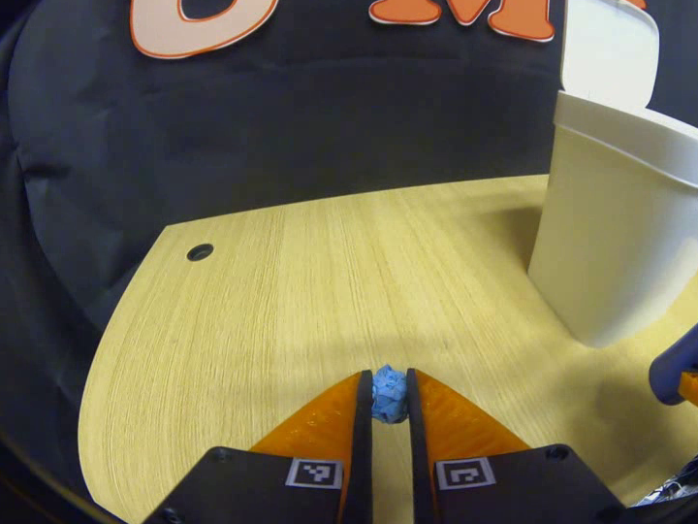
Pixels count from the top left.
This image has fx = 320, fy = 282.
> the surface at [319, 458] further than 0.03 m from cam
yes
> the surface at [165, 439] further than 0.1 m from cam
yes
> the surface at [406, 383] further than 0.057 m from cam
yes
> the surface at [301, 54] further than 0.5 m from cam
no
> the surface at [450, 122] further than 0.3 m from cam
yes
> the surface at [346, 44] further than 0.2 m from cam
yes
